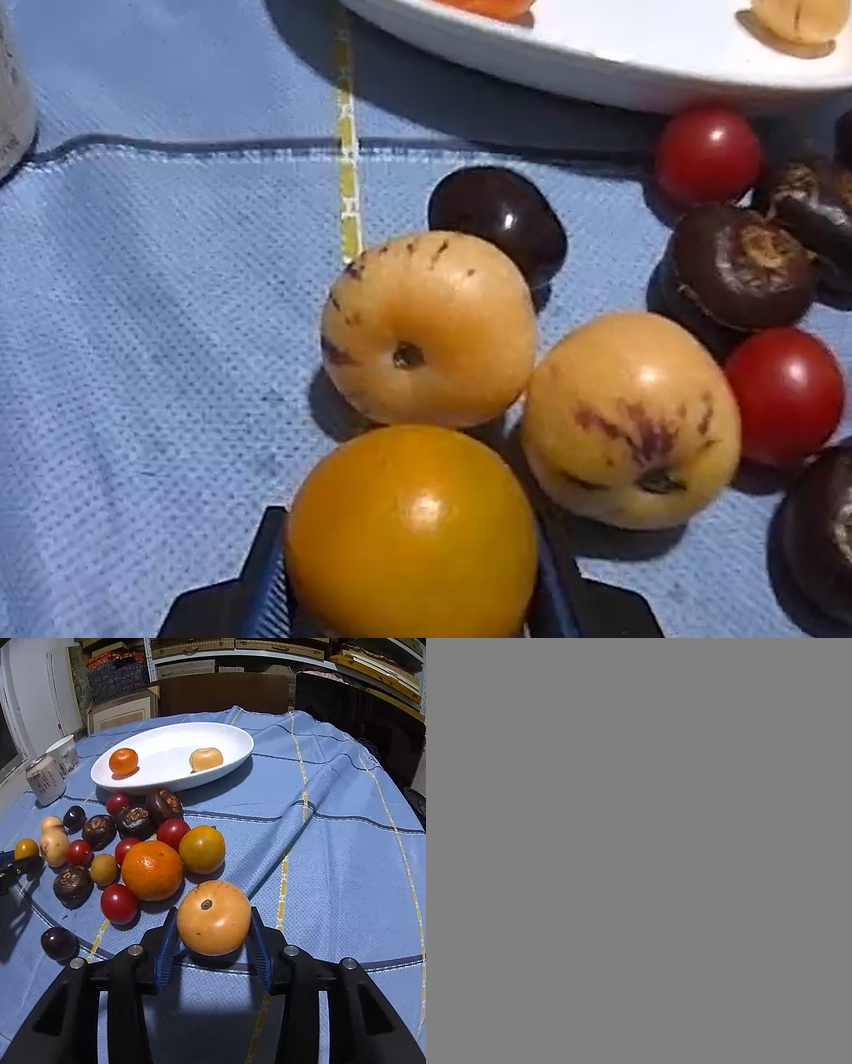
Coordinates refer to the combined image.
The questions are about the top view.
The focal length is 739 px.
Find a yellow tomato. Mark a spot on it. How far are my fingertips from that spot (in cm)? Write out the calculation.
Where the fingertips would meet: pixel (405, 541), depth: about 13.1 cm
Yellow tomato: pixel (413, 551), depth: about 9.4 cm
Ahead = object depth - fingertip depth = 9.4 - 13.1 = -3.7 cm
Right of the fingertips: about 0.1 cm
Down from the fingertips: about -0.8 cm
Straight-line distance = sqrt(ahead^2 + right^2 + down^2) = sqrt((-3.7)^2 + 0.1^2 + (-0.8)^2) = 3.8 cm
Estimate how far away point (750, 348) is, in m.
0.143
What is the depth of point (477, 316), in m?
0.129
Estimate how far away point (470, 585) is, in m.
0.095
